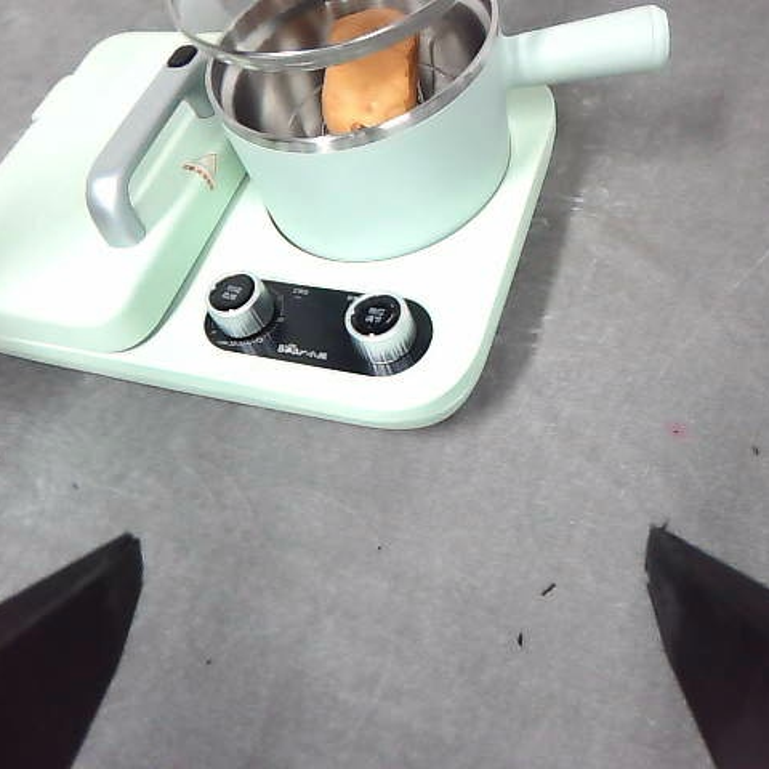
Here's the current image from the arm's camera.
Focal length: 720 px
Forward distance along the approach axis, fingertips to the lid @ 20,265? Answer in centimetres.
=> Estimated 31.8cm.
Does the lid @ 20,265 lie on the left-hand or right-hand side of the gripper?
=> Left.
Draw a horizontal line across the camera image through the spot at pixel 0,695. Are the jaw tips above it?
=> Yes.
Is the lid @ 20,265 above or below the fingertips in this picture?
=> The lid @ 20,265 appears above the fingertips in the picture.
